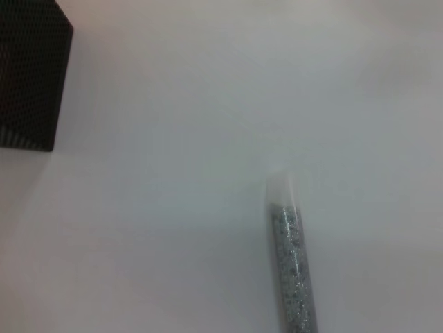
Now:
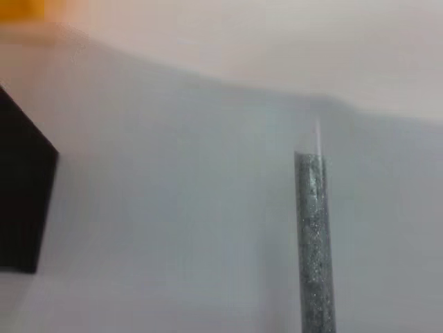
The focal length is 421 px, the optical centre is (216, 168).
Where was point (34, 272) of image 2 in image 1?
[51, 150]
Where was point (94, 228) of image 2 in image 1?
[115, 109]
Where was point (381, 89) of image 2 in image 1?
out of view
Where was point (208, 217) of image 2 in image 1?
[236, 99]
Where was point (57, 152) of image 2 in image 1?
[72, 27]
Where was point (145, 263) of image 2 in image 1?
[170, 146]
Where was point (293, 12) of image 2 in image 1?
out of view
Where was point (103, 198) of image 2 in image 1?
[123, 78]
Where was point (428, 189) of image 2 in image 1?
out of view
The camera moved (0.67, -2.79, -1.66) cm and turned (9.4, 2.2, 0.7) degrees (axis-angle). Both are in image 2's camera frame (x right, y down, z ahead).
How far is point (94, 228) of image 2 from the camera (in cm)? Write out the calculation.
In image 1: (115, 109)
Lens distortion: small
Corrected for the turn = (115, 109) rotated by (-9.4, -2.2, -0.7) degrees = (98, 180)
Parallax in y = 180 - 228 = -48 px
Pixels from centre = 180 - 168 = 12 px
Depth = (focal length * move down - pixels from centre * move ahead) / parallax = (421 * (-2.79) - 12 * (-1.66)) / (-48) = (-1174.59 - (-19.92)) / (-48) = -1154.67 / (-48) = 24.1 cm
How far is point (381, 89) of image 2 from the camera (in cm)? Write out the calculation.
In image 1: out of view, so can't triangulate
Depth by eye ~ 27.6 cm
